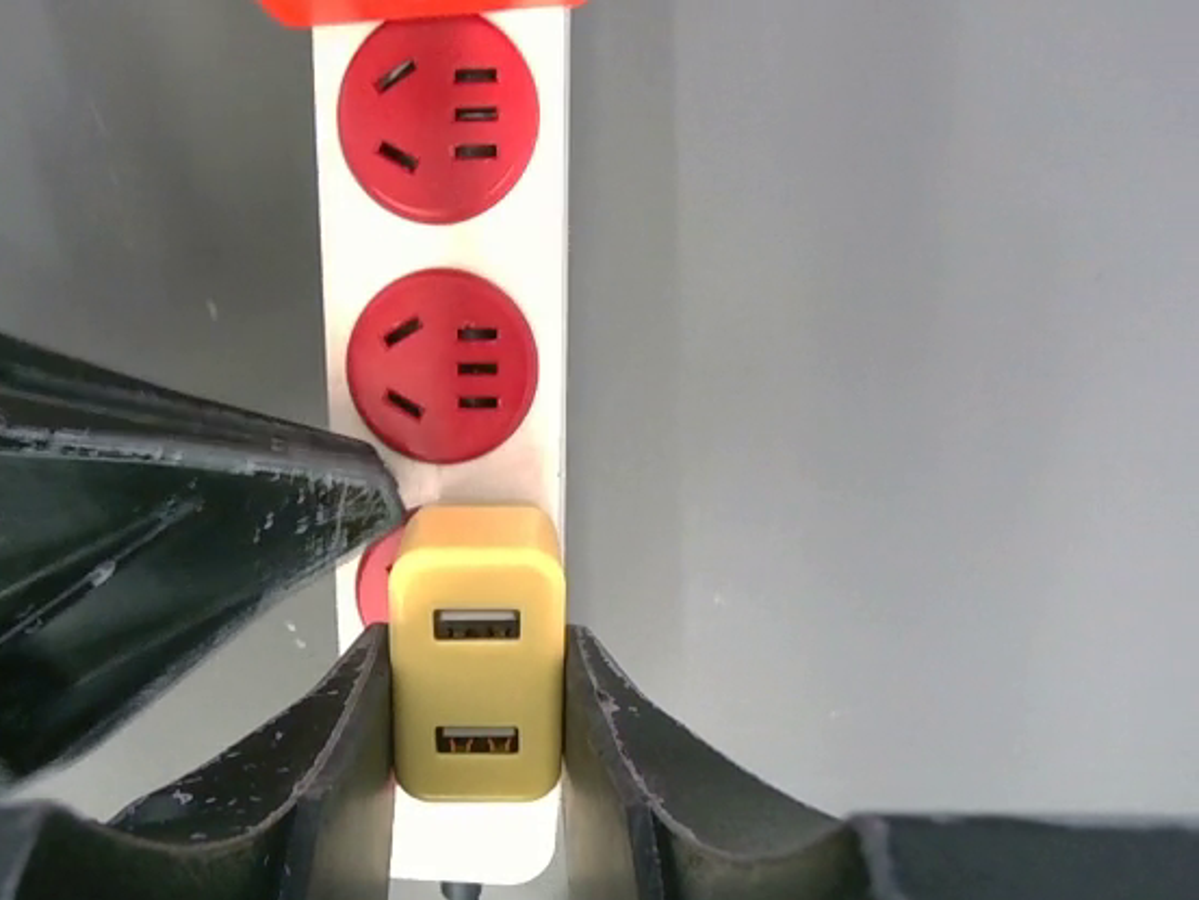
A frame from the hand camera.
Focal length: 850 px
1. Which is farther out, the yellow plug or the white power strip at (x=493, y=844)?
(a) the white power strip (b) the yellow plug
(a)
2. how far between the yellow plug at (x=478, y=619) and the white power strip at (x=493, y=844)
(a) 8 cm (b) 18 cm (c) 2 cm (d) 4 cm
(a)
3. I'm wondering whether the yellow plug is less wide than 1 cm.
(a) Yes (b) No
(b)
